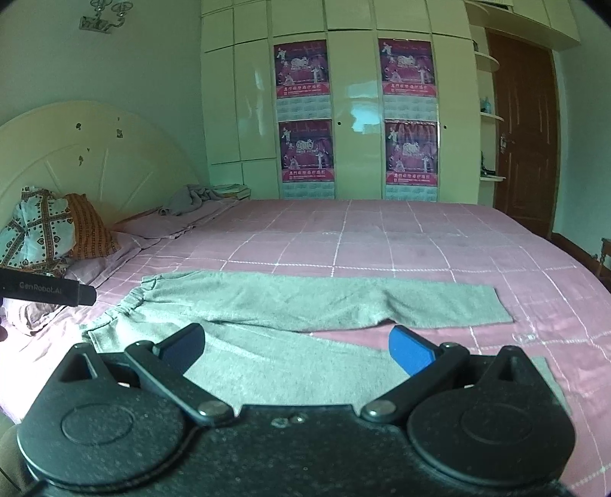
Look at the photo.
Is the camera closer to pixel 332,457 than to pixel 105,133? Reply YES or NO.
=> YES
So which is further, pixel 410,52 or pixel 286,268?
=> pixel 410,52
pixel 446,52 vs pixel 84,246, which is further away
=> pixel 446,52
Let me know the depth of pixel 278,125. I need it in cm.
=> approximately 198.3cm
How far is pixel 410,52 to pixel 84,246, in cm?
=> approximately 228.1cm
